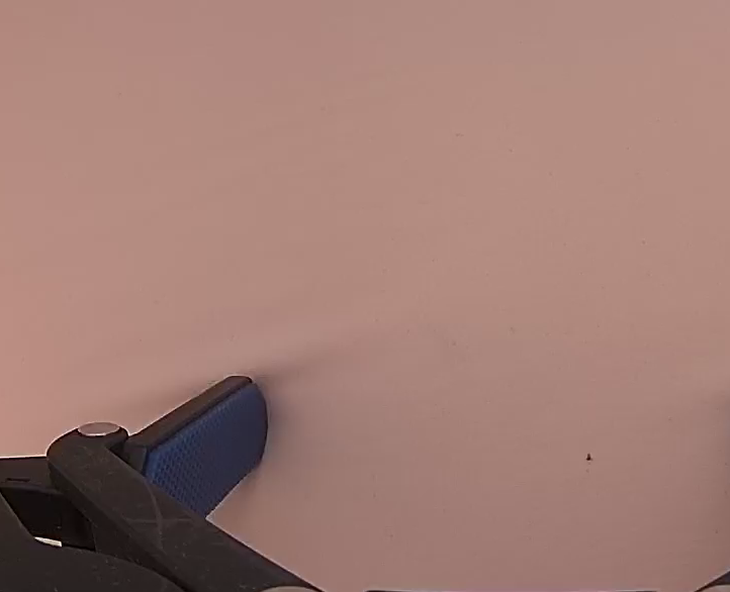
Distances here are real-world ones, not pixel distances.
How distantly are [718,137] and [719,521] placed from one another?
8.7 centimetres

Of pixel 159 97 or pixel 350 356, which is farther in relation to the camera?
pixel 159 97

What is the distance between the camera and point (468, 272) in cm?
15.8

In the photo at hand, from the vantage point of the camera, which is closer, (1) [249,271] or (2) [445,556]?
(2) [445,556]

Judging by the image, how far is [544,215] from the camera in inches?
6.25

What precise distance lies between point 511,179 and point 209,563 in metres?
0.11

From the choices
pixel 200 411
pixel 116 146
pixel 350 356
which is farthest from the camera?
pixel 116 146

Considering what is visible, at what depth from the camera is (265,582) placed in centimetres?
7.2

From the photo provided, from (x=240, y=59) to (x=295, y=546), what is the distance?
0.12 meters

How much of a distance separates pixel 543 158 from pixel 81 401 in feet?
0.39

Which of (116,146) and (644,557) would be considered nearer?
(644,557)

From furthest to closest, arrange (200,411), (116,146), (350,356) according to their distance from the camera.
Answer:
(116,146)
(350,356)
(200,411)

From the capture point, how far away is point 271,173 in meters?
0.17

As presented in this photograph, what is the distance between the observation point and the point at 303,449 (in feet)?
0.50

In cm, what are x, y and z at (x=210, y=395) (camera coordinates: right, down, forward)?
(-2.8, 1.8, 13.3)

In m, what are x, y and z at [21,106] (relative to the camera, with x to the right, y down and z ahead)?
(-0.098, -0.049, 0.191)

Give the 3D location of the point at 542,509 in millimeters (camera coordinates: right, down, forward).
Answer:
(33, 42, 140)

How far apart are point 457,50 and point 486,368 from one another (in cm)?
7.8

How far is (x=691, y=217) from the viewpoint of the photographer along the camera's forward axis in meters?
0.15

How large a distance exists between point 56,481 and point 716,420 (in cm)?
12.0

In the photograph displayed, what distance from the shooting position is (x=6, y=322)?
0.17 m

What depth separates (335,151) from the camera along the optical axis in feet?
0.56

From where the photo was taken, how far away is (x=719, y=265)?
0.15 m
